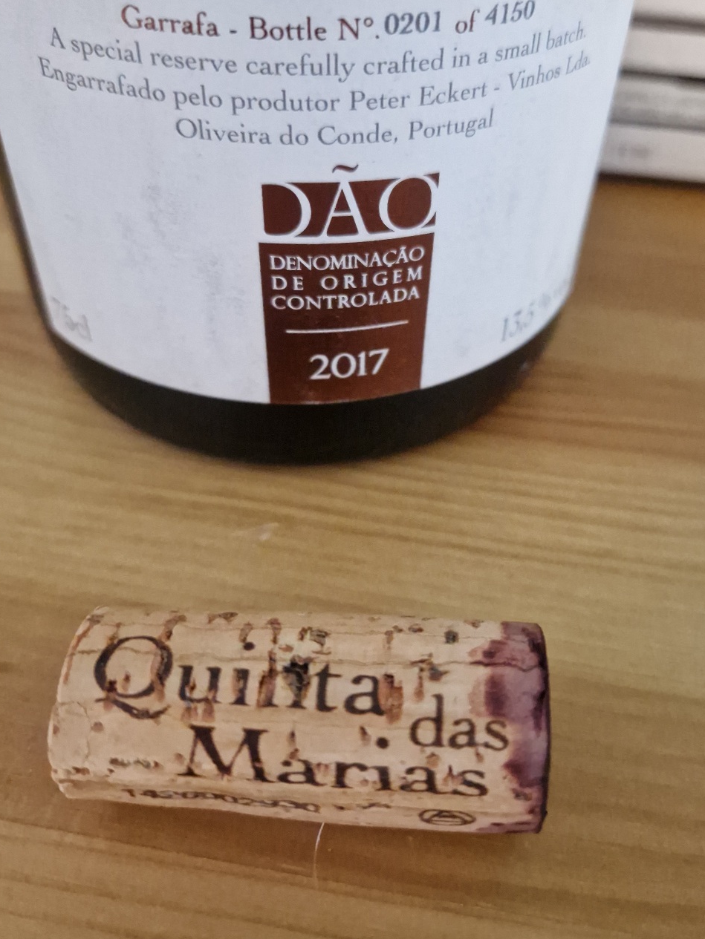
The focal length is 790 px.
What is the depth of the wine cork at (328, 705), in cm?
8.4
